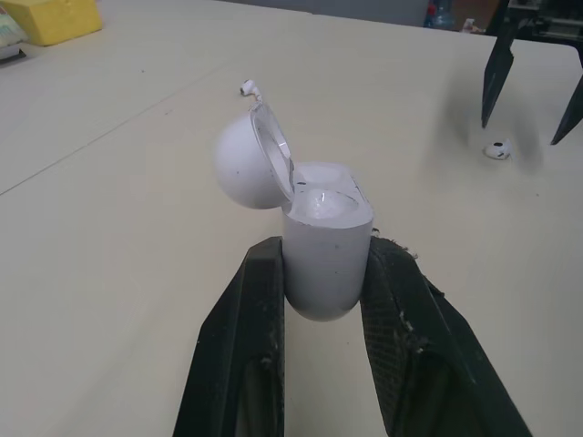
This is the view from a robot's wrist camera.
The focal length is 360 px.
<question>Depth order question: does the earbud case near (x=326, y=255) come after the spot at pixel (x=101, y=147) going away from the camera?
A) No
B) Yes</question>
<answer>A</answer>
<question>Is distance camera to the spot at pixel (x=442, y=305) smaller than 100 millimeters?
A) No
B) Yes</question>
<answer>B</answer>
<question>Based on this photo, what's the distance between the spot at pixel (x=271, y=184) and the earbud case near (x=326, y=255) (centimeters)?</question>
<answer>1.9 centimeters</answer>
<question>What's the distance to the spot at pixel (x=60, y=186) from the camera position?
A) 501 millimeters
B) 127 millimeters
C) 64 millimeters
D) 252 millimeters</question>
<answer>D</answer>
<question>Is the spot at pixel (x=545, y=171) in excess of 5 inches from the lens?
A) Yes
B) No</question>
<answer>A</answer>
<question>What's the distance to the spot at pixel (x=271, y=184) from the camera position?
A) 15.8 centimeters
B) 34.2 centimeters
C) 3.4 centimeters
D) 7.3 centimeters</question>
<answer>D</answer>
